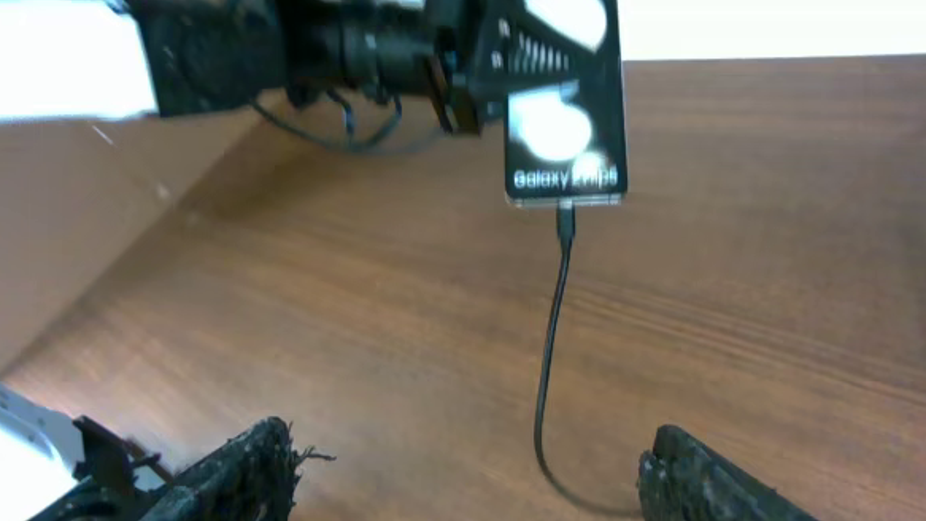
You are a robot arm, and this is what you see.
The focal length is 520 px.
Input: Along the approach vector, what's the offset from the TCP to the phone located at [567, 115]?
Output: 24.4 cm.
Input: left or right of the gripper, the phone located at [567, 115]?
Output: Right.
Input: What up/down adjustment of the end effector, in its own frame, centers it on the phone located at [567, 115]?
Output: 2.2 cm up.
